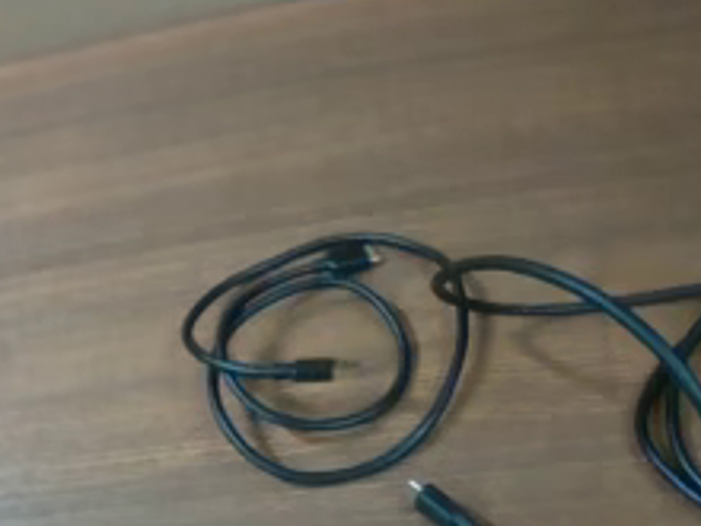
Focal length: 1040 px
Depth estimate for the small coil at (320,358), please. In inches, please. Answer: around 19.8 inches
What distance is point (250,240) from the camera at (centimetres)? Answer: around 57.2 centimetres
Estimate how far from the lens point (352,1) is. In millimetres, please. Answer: around 719 millimetres
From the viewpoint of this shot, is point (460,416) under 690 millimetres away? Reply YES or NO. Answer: YES
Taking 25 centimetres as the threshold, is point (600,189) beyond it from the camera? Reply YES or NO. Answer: YES
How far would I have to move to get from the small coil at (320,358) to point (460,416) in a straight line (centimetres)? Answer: around 8.0 centimetres
